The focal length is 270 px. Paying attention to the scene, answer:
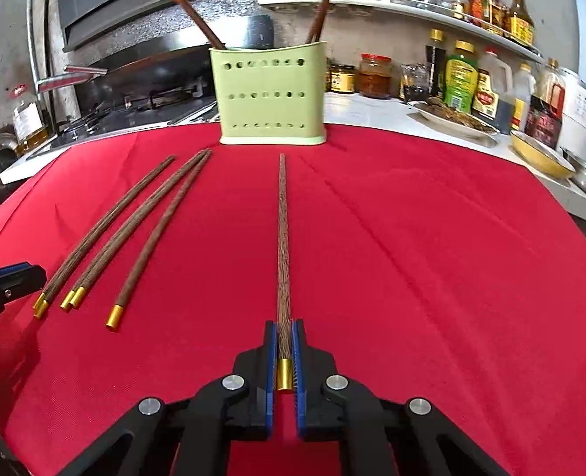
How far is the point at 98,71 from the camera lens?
415 millimetres

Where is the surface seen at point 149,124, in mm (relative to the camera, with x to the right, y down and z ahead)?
(-296, -246, 472)

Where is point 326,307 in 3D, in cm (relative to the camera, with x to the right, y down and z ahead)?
(1.8, 3.8, 14.4)

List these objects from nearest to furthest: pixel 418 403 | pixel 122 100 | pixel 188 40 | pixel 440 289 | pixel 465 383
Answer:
pixel 418 403 → pixel 465 383 → pixel 440 289 → pixel 188 40 → pixel 122 100

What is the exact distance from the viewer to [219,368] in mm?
116

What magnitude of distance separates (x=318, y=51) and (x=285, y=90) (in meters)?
0.063

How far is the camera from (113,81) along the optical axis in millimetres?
465

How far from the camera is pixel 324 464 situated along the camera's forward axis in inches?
3.19

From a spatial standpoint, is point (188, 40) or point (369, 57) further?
point (188, 40)

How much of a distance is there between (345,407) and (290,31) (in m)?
0.883

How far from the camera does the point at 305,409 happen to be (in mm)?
67

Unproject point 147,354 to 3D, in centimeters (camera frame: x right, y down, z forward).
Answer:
(-7.7, 6.1, 11.9)

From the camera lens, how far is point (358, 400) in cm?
6.7

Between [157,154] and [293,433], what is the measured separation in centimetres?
36.6

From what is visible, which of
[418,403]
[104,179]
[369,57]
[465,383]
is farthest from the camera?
[369,57]

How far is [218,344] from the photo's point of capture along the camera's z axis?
126 millimetres

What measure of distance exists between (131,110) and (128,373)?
777 mm

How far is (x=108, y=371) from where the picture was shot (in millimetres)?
108

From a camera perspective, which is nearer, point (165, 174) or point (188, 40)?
point (165, 174)

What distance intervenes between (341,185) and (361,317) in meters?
0.142

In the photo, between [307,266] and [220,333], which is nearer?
[220,333]

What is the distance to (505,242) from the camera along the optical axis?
0.187 m

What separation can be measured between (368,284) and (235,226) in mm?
105
